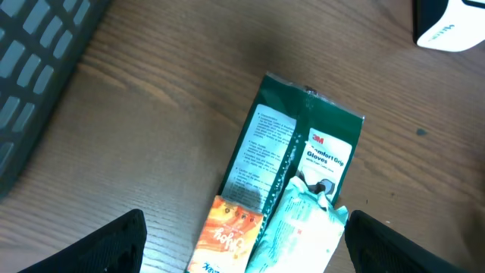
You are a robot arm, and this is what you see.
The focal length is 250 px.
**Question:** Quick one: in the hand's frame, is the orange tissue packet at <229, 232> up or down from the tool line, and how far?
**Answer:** down: 4.4 inches

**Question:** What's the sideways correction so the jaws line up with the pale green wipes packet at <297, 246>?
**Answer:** right: 2.1 inches

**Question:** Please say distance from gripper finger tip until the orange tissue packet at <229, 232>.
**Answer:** 5.9 inches

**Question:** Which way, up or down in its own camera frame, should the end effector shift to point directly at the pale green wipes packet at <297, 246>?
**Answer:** down

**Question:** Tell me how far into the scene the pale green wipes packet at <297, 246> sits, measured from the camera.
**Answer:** 9.7 inches

